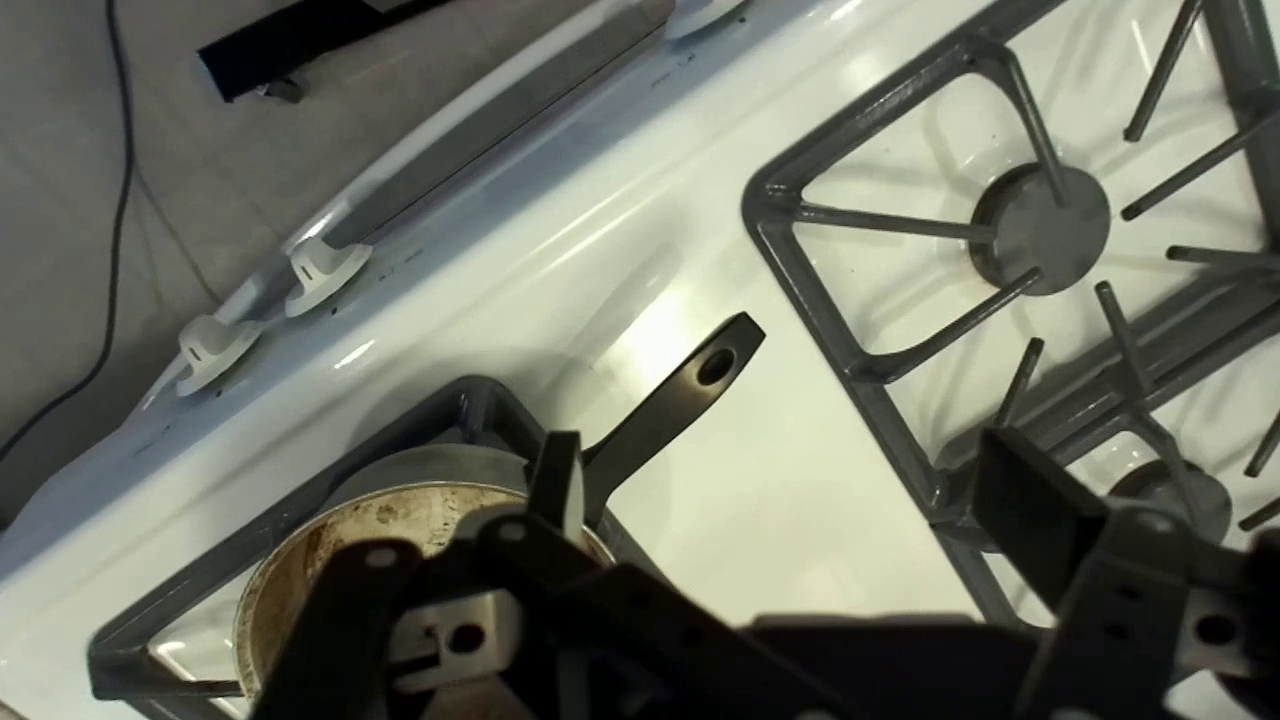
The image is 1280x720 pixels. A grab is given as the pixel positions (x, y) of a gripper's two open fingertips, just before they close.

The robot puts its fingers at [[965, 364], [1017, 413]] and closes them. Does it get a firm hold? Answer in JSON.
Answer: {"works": true}

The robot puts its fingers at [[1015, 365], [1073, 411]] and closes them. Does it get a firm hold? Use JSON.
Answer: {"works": false, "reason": "finger_hits_object"}

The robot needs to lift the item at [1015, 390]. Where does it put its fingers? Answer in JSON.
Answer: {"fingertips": [[975, 345], [1036, 391]]}

